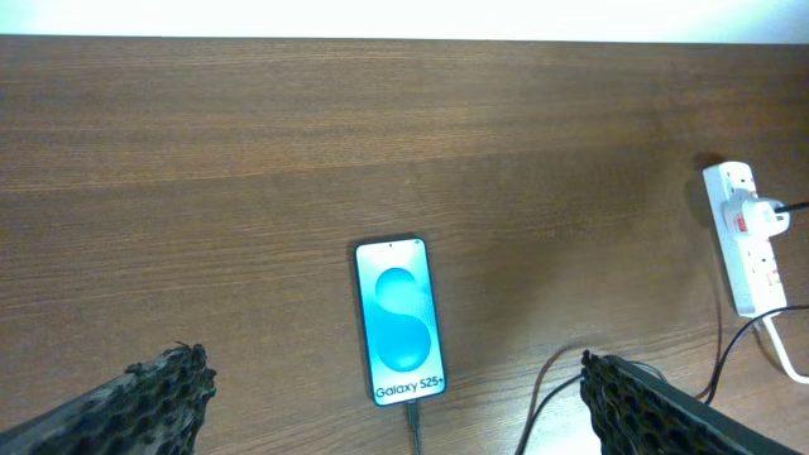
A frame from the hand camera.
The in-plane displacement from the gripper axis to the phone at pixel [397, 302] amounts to 0.008 m to the left and 0.176 m down.
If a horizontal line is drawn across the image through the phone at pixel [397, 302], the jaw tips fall below it.
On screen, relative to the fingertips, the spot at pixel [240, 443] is lower.
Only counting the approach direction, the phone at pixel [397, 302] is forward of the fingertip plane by 0.266 m.
